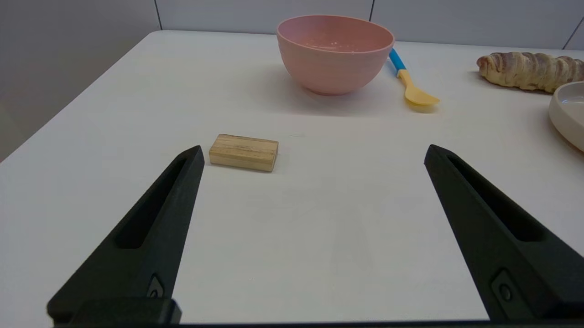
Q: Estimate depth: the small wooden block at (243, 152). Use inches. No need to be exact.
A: Approximately 11 inches
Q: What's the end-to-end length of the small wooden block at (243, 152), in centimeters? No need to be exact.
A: Approximately 6 centimeters
